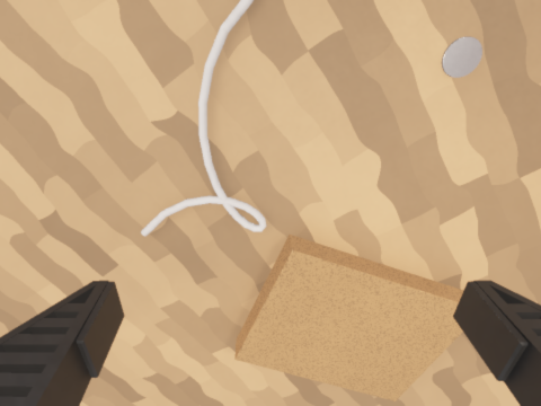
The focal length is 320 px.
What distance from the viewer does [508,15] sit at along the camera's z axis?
201 millimetres

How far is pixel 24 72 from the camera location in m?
0.20

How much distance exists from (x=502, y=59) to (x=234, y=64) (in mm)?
166

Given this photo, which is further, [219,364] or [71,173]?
[219,364]

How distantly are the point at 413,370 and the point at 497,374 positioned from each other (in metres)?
0.26

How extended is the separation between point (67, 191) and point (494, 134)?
313mm

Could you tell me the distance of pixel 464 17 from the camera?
200 millimetres

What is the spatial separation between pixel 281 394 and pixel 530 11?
387mm

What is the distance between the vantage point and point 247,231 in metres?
0.26

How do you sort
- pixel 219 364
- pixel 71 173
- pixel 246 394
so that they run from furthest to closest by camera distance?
pixel 246 394
pixel 219 364
pixel 71 173

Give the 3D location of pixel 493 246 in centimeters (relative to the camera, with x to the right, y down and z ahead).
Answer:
(18.0, 3.6, 27.8)

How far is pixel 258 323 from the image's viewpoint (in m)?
0.27

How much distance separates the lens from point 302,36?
7.78 inches

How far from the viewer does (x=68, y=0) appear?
179 millimetres

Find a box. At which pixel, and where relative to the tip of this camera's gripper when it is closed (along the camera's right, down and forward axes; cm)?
[347,320], offset (6.0, 7.2, 18.2)

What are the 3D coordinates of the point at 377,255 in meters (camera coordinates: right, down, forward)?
(0.088, 0.044, 0.277)

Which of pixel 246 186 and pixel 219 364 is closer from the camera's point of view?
pixel 246 186

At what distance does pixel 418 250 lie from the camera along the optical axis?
27.7 cm

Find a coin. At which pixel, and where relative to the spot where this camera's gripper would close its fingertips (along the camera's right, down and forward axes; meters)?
(461, 56), offset (0.112, -0.118, 0.113)
